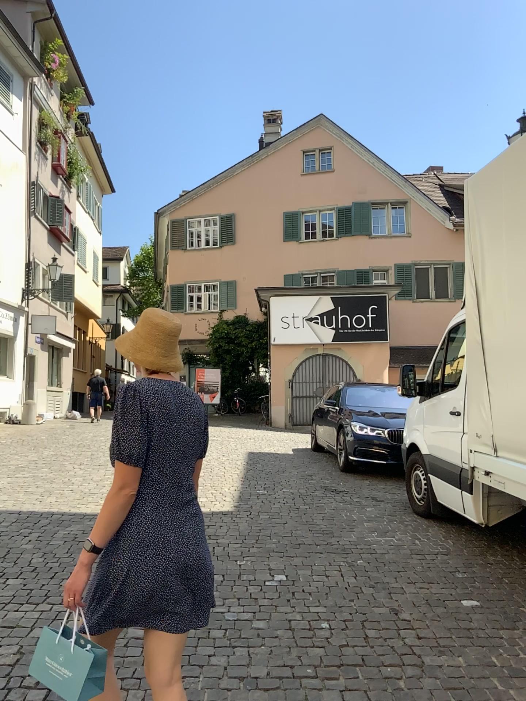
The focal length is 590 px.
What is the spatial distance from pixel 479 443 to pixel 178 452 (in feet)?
10.5

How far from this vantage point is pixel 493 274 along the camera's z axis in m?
4.39

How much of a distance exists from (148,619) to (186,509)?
1.21ft

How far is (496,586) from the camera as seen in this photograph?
4.21m

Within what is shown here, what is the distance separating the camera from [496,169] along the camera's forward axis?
4.35 m

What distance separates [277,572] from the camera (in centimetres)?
436

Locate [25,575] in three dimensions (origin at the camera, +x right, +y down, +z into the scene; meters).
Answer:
(-1.62, 1.54, 3.97)

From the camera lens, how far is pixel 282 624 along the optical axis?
3.55 m

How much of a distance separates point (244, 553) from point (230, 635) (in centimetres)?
135

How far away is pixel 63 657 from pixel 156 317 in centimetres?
111

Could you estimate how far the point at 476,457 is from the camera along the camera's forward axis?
4.54m

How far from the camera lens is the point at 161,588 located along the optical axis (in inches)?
74.3

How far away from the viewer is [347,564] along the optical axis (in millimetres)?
4555

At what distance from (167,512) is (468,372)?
11.0 feet

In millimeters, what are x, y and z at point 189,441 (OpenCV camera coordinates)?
(-262, 322, 2041)

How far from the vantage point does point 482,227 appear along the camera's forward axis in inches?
175

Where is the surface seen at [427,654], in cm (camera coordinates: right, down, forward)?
(90, 169, 322)
